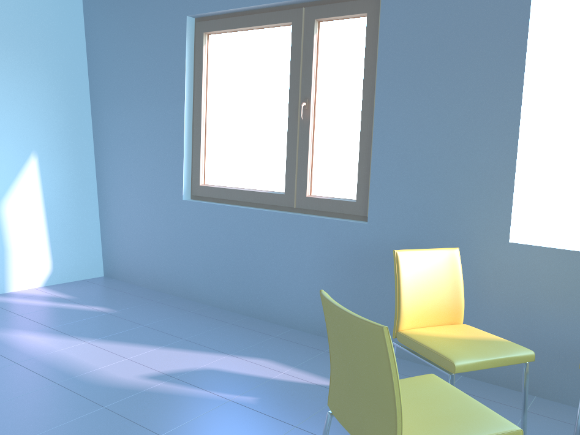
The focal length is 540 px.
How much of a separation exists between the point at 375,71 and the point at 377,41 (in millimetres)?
160

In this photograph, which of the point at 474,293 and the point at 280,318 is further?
the point at 280,318

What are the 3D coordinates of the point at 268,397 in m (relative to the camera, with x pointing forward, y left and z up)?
(2.43, 0.10, -0.80)

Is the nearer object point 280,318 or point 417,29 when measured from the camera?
point 417,29

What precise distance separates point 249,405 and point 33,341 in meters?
1.38

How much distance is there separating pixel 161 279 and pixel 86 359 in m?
1.32

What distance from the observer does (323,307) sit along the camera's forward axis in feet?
5.17

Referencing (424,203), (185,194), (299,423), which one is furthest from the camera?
(185,194)

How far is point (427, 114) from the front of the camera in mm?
2762

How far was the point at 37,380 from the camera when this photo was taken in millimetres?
2507

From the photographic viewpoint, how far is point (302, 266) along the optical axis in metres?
3.29

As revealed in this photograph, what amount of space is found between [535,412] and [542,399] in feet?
0.55

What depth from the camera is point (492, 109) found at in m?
2.57

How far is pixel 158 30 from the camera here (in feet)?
12.7

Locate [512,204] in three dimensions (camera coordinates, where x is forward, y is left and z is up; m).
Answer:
(2.55, -1.05, 0.06)

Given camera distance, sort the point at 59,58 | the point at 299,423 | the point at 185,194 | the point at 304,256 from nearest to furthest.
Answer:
the point at 299,423
the point at 304,256
the point at 185,194
the point at 59,58

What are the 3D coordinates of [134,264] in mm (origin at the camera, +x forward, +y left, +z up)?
(4242, 1209, -369)

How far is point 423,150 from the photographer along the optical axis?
9.15 ft

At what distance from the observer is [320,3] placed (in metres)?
3.17

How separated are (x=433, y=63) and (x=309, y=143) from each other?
882 mm

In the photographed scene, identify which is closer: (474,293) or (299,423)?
(299,423)

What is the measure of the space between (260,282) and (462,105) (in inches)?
65.1

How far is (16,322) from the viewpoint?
328cm
